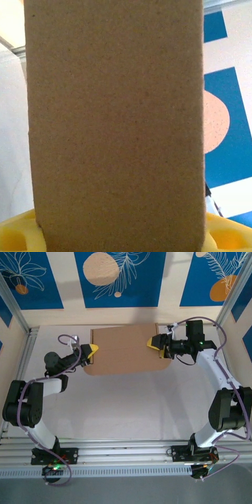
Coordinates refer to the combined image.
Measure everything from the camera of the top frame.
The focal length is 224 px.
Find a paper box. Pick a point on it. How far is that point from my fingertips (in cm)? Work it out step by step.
Where the fingertips would meet: pixel (123, 218), depth ≈ 9.4 cm
Paper box: pixel (116, 130), depth ≈ 6.4 cm
Ahead = object depth − fingertip depth = 6.4 − 9.4 = -3.0 cm
Right of the fingertips ≈ -0.2 cm
Down from the fingertips ≈ -3.6 cm
Straight-line distance = √(ahead² + right² + down²) = √((-3.0)² + (-0.2)² + (-3.6)²) = 4.7 cm
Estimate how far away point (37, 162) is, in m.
0.067
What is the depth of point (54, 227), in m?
0.072
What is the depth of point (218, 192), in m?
0.810
